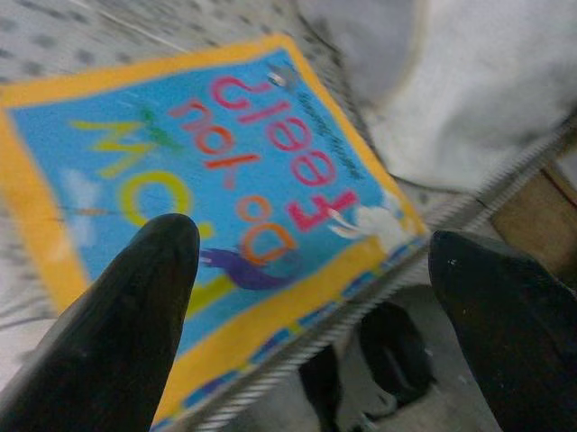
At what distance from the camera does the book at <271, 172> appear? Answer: 19.4 cm
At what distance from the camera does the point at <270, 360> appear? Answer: 16.3 cm
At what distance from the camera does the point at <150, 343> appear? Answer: 7.0 cm
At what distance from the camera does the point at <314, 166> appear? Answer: 20.5 cm
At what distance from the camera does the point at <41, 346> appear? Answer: 5.7 cm
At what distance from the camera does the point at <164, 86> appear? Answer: 19.0 cm
